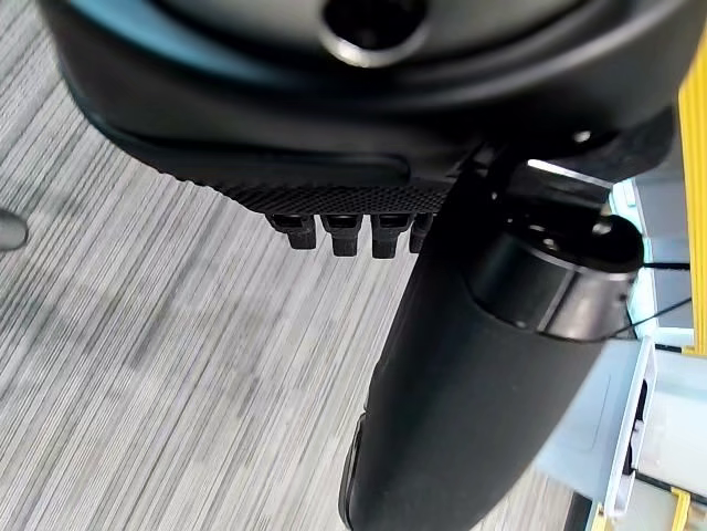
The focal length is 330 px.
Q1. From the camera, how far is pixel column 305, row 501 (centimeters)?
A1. 75.1 centimeters

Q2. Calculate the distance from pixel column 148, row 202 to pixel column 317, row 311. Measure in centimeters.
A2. 35.6 centimeters

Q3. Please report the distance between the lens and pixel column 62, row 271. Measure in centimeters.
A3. 44.5 centimeters

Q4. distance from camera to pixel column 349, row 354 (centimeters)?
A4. 79.0 centimeters

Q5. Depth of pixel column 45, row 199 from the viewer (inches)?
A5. 16.8 inches

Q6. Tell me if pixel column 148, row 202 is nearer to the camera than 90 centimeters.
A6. yep

